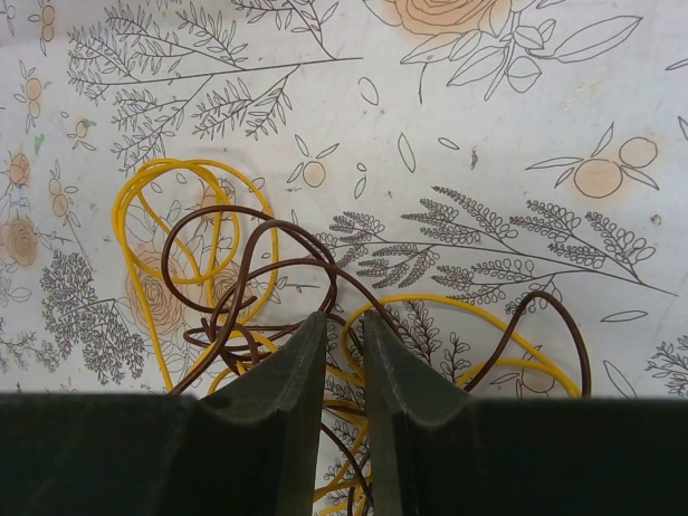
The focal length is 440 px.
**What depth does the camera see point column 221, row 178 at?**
roughly 6.9 in

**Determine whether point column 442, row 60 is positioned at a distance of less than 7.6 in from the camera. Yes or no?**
yes

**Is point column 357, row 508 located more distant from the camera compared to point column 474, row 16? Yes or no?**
yes

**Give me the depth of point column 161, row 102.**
roughly 7.4 in

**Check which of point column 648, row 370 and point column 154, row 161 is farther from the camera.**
point column 154, row 161

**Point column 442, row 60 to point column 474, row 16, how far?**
roughly 0.6 in

